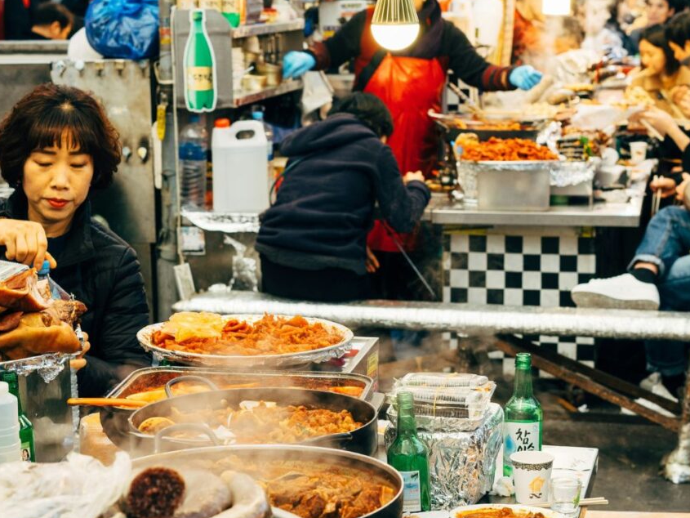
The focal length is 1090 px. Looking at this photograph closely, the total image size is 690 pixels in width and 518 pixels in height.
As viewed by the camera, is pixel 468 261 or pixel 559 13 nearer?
pixel 468 261

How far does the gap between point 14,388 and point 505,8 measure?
325 inches

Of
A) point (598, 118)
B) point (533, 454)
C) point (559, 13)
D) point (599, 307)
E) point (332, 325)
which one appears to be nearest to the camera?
point (533, 454)

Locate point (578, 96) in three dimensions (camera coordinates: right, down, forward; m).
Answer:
(1.87, -1.30, 8.76)

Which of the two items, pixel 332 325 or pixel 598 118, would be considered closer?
pixel 332 325

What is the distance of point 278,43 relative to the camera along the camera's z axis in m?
8.20

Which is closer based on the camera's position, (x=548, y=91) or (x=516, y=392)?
(x=516, y=392)

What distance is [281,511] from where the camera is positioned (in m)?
1.78

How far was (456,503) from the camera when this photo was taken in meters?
2.96

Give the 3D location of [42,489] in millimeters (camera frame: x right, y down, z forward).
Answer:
(-466, 355, 1673)

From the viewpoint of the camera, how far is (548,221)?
6.40 meters

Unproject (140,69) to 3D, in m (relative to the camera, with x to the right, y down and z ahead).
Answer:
(-1.23, -1.14, 6.56)

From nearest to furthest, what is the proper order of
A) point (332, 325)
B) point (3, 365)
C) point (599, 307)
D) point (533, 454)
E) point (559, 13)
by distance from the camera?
point (3, 365) → point (533, 454) → point (332, 325) → point (599, 307) → point (559, 13)

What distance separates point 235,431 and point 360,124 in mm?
3675

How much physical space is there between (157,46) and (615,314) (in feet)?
10.2

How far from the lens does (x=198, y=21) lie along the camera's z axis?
6307 mm

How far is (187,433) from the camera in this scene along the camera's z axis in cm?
264

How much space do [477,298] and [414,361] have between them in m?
0.56

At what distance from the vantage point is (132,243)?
681cm

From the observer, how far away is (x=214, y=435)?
7.53 ft

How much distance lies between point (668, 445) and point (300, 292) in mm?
2315

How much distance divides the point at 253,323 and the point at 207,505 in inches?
84.8

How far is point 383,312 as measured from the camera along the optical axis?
615cm
